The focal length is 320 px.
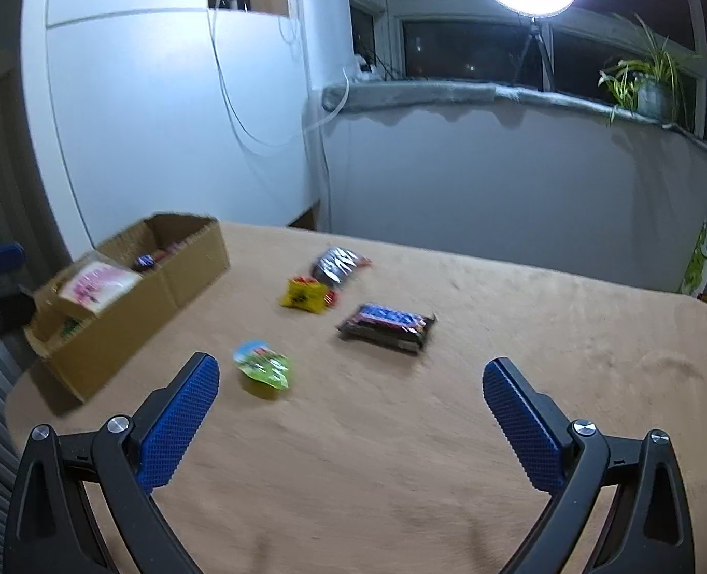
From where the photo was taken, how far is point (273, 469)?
0.576ft

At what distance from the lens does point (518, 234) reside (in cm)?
69.9

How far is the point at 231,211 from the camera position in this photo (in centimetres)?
58.6

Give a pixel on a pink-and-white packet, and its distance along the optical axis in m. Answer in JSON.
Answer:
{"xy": [98, 283], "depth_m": 0.273}

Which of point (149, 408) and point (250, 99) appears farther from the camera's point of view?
point (250, 99)

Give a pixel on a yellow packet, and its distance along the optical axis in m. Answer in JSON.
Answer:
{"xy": [306, 296], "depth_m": 0.302}

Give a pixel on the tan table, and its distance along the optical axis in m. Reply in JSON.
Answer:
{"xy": [442, 423], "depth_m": 0.198}

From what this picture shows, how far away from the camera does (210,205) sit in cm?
53.1

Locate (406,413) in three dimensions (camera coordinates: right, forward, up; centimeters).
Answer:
(3.6, 20.7, -8.8)

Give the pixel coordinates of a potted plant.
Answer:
(649, 87)

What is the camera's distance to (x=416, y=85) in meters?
0.61

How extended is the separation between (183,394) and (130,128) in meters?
0.45

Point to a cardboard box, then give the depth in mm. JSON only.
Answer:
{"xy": [139, 296], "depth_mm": 252}

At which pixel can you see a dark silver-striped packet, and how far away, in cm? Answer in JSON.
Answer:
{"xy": [339, 265], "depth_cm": 32.7}

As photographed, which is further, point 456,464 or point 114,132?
point 114,132

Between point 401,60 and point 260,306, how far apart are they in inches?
55.26

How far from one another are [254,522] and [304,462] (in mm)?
53

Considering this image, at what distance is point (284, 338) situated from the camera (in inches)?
10.80

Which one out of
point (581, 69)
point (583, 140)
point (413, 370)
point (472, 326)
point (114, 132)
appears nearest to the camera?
point (413, 370)

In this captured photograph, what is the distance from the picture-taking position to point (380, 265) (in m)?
0.36

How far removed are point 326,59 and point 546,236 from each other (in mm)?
749

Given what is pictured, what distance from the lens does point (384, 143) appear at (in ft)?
2.35

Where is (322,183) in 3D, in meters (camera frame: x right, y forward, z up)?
(-0.084, 0.841, 0.282)
